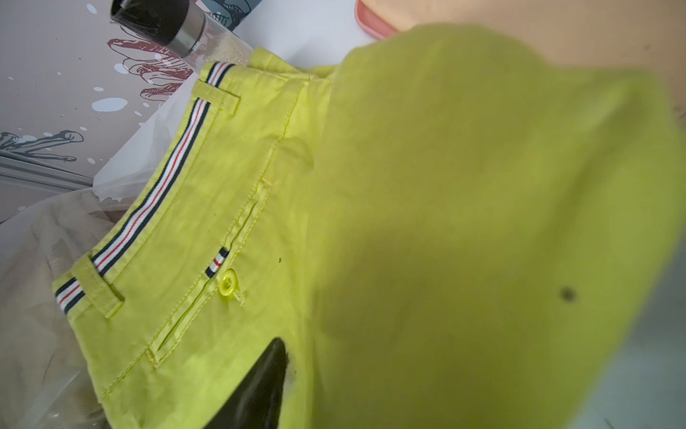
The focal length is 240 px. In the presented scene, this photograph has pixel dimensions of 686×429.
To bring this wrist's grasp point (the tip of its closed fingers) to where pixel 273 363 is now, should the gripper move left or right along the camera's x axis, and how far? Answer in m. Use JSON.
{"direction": "left", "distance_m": 0.025}

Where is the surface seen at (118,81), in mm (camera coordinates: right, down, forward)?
(-409, -220, 433)

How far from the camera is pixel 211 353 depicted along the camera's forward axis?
14.7cm

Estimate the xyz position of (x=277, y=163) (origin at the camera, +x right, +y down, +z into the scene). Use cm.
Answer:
(-4.7, -3.2, 16.8)

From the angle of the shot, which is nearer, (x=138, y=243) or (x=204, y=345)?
(x=204, y=345)

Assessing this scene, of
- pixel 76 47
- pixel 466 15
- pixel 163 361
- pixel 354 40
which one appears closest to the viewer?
pixel 163 361

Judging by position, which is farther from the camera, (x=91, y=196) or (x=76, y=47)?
(x=76, y=47)

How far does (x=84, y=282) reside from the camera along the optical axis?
18.0 centimetres

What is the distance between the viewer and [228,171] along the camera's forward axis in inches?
7.17

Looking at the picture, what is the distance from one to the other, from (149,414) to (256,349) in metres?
0.075

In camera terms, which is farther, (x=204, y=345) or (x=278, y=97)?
(x=278, y=97)

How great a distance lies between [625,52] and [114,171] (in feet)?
2.430

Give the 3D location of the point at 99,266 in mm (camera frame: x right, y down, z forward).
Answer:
(-189, 39, 185)

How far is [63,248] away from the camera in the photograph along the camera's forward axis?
0.780ft

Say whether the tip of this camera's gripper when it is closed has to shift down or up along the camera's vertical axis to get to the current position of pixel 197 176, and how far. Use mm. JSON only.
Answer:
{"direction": "up", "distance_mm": 77}

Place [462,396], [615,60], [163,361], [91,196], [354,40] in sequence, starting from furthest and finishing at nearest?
[91,196] → [354,40] → [163,361] → [615,60] → [462,396]

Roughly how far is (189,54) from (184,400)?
280 mm

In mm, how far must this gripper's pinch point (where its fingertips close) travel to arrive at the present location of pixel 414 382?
28

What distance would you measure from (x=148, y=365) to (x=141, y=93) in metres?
0.502

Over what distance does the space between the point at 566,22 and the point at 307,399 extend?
0.245m

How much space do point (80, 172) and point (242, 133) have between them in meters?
0.701

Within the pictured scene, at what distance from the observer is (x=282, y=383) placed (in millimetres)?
94

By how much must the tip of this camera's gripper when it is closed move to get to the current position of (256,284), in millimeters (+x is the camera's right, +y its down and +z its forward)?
(-57, -7, 58)

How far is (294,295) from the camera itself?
143 millimetres

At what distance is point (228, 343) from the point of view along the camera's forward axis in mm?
147

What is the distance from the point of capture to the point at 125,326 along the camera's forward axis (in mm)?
167

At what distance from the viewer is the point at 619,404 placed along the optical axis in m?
0.110
